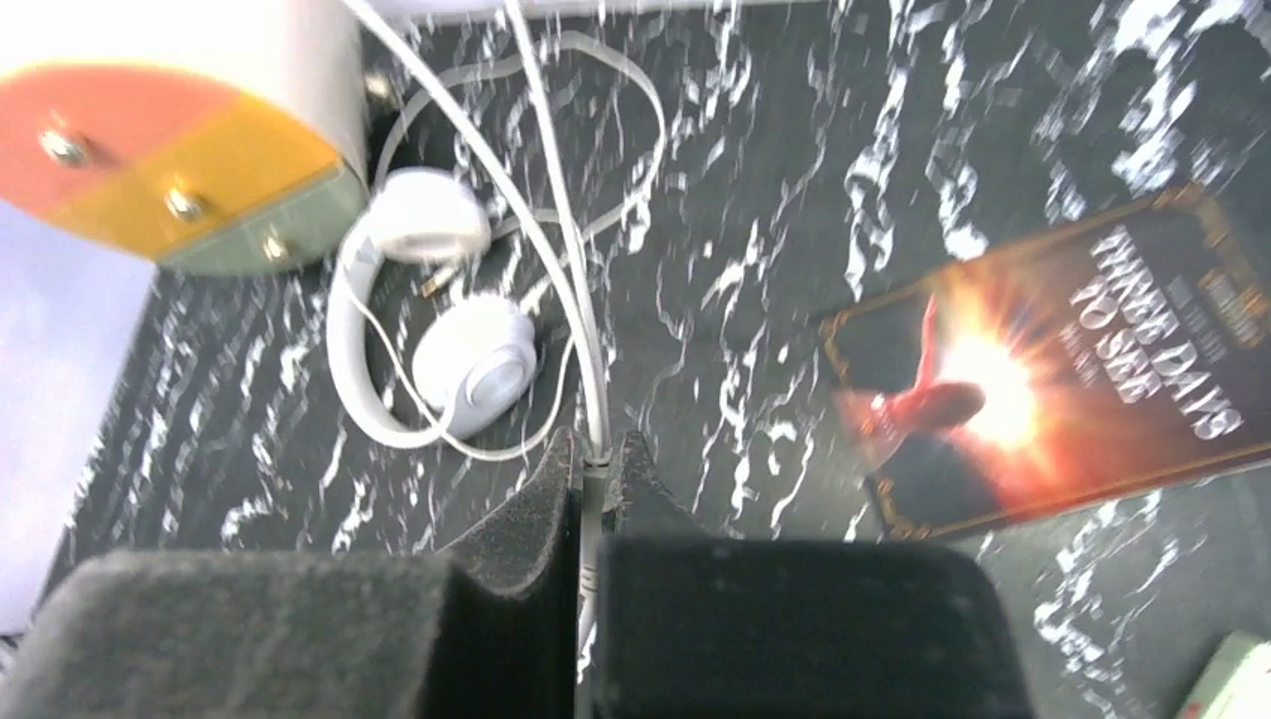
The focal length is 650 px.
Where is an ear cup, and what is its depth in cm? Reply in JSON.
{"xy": [474, 360], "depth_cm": 41.7}
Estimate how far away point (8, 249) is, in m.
0.64
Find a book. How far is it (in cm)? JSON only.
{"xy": [1052, 385], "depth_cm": 33.4}
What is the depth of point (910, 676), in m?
0.03
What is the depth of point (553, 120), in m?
0.52
